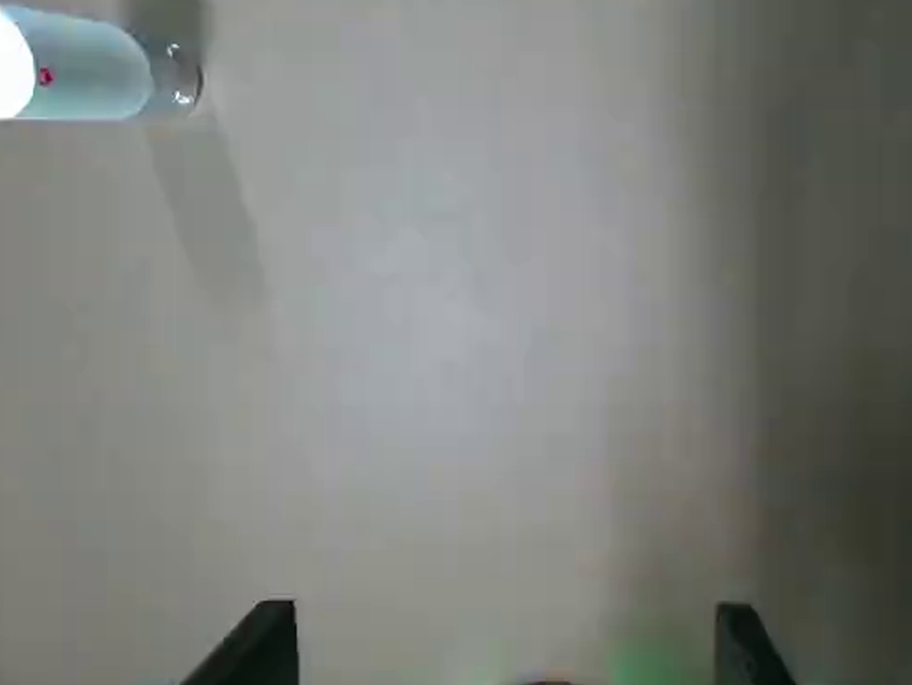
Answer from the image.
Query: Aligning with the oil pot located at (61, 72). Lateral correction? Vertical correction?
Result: 0.268 m left; 0.193 m up
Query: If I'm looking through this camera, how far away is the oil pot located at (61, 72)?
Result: 0.392 m
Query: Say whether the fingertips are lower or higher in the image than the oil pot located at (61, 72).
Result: lower
